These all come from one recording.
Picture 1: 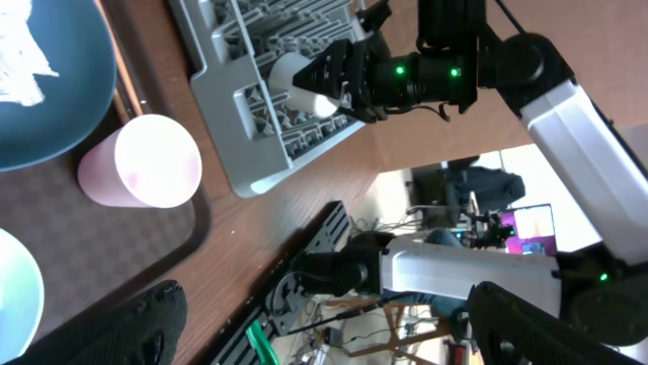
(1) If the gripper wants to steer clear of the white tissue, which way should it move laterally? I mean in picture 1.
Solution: right
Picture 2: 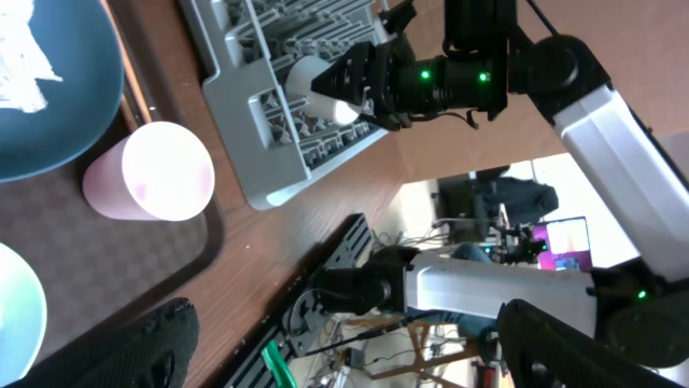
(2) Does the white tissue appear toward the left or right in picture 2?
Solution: left
